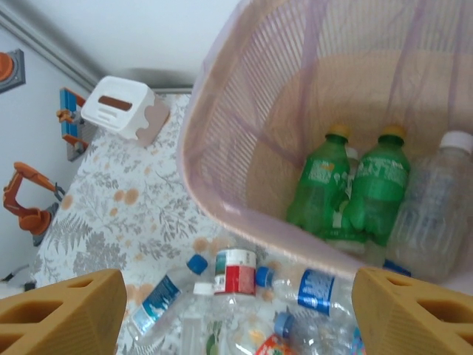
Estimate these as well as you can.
Input: Which way should I slide the picture under the crop box to centre the very close green bottle seen at <319, 196>, right or left?
Output: left
Input: Which side of the blue cap seen at <284, 319> do I put my fingers on to slide it farther from the gripper, left or right, in the camera view?
Output: left
